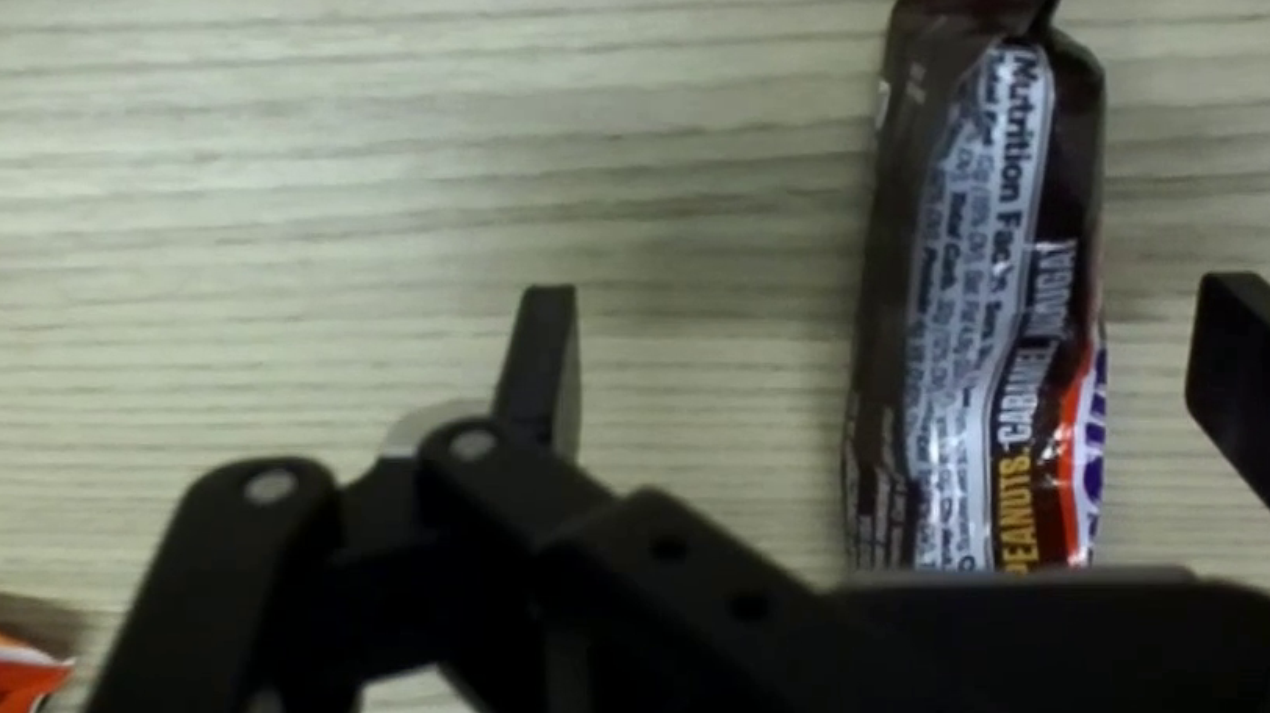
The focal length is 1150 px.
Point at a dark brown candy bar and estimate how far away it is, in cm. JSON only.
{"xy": [990, 241], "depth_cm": 15.4}
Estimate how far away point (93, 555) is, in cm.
19.7
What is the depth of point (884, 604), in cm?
9.5
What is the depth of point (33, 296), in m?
0.18
